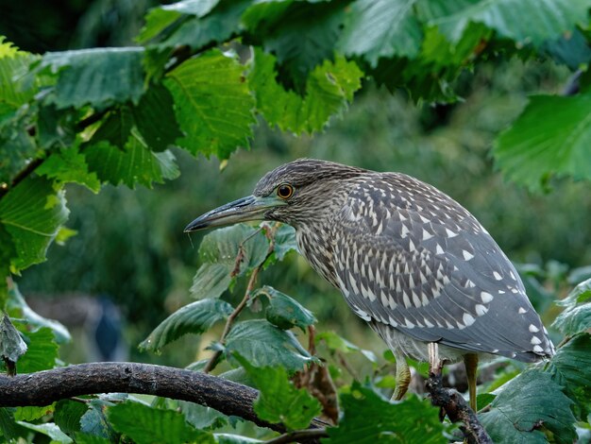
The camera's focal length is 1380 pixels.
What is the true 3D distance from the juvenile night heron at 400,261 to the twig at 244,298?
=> About 1.1 ft
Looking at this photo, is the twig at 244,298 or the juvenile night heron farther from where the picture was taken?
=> The juvenile night heron
